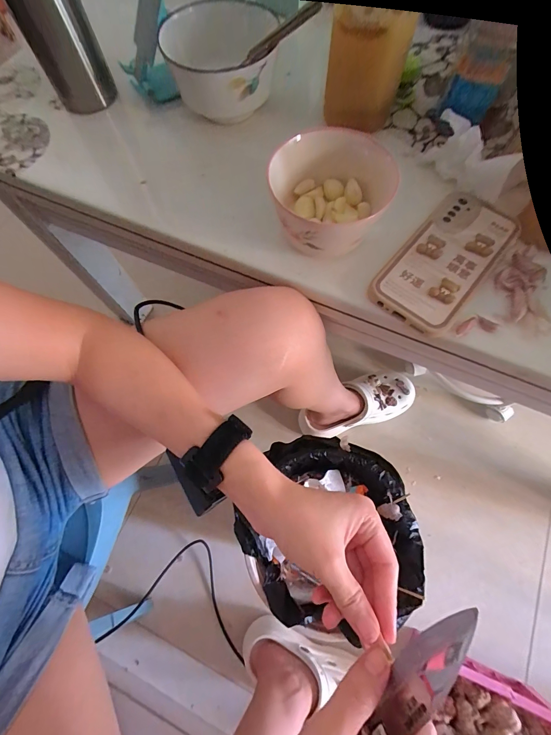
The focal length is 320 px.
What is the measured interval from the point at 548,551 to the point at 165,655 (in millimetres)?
774

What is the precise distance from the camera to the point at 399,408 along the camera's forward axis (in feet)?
2.262

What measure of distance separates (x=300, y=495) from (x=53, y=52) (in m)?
0.495

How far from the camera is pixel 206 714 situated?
564 millimetres

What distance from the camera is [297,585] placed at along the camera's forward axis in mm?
440

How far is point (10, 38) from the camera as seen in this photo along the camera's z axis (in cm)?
114.4

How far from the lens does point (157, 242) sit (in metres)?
0.357

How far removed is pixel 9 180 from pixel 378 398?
26.11 inches

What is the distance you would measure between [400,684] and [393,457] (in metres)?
0.550

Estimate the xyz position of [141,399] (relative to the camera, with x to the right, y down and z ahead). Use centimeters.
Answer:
(-11.4, 2.7, 27.0)

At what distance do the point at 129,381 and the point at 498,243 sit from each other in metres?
0.362

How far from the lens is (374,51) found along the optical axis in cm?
29.6

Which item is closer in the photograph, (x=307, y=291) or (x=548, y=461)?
(x=307, y=291)

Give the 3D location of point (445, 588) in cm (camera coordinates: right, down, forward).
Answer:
(32.2, 41.8, 60.3)

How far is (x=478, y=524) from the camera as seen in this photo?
65.4 cm

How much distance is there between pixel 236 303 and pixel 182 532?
596mm

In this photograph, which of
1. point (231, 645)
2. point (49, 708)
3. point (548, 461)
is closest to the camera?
point (49, 708)

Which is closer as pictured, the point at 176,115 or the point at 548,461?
the point at 176,115

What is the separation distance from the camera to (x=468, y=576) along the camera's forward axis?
24.11 inches

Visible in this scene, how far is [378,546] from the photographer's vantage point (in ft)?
0.739

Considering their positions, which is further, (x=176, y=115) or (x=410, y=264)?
(x=176, y=115)

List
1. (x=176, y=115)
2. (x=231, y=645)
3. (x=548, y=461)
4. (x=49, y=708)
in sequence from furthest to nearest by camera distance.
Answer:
(x=548, y=461) → (x=231, y=645) → (x=176, y=115) → (x=49, y=708)

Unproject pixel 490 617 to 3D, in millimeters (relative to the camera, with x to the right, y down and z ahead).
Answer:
(396, 461, 586)
